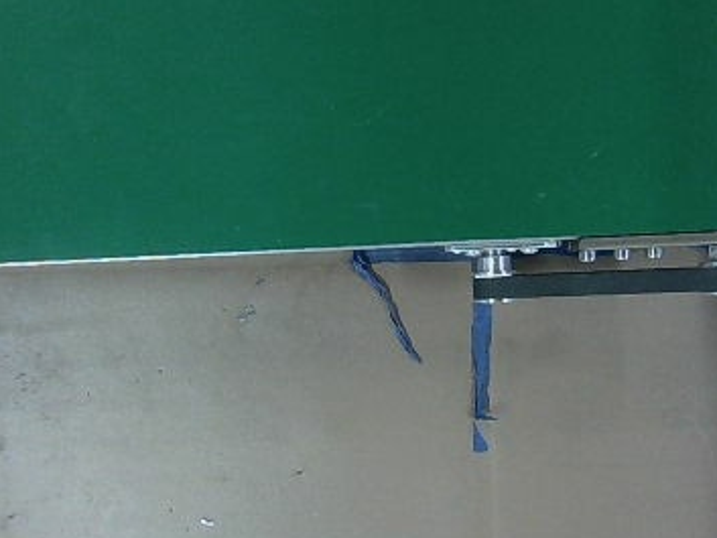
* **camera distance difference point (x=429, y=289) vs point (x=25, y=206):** 6.6 cm
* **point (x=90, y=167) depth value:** 40.3 cm
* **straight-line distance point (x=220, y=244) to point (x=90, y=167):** 6.3 cm
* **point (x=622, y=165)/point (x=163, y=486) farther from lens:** point (x=163, y=486)
